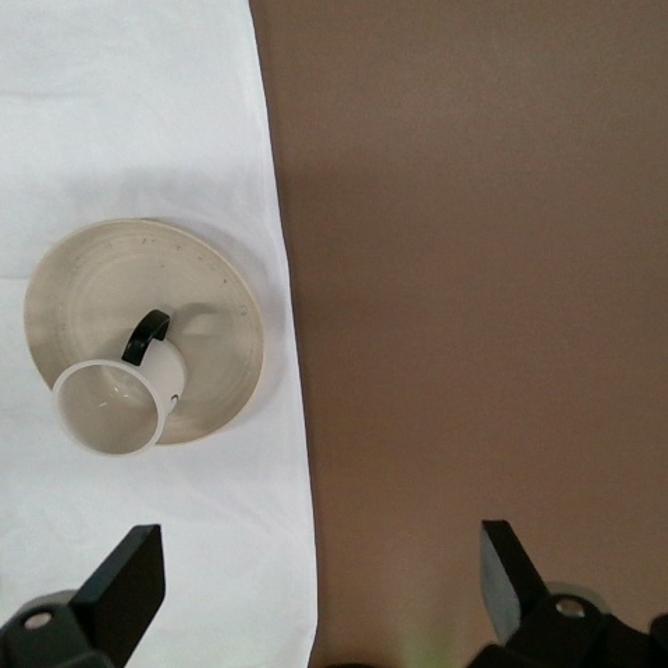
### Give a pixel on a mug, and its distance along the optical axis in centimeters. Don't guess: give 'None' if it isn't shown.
(117, 407), 54.4 cm

